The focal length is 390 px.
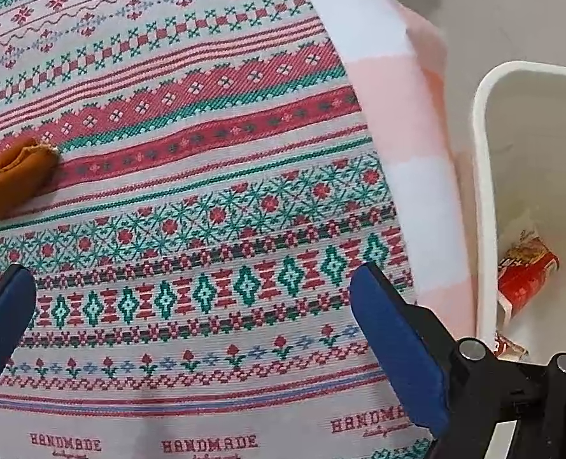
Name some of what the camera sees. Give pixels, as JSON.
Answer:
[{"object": "red wrapper", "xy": [526, 271]}]

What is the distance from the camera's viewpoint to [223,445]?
5.84 inches

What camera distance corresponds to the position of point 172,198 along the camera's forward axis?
0.17 metres

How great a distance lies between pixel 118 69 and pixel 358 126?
0.423 ft

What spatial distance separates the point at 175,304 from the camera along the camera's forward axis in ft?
0.53

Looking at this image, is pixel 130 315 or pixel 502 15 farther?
pixel 502 15

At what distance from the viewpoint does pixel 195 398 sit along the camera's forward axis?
15.3 centimetres

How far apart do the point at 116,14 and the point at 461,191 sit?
0.694 feet

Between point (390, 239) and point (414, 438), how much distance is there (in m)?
0.09

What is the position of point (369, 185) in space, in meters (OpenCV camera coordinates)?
(0.037, -0.018, 0.164)

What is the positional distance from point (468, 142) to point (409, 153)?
3.6 cm

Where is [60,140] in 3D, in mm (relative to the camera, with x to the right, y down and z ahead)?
(-115, -45, 177)

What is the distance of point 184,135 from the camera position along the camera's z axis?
6.84 inches

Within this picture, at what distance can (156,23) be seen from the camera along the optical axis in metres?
0.19

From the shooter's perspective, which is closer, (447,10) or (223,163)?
(223,163)

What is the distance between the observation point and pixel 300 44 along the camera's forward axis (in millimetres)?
181

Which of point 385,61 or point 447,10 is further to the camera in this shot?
point 447,10

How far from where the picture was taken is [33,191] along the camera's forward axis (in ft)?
0.55
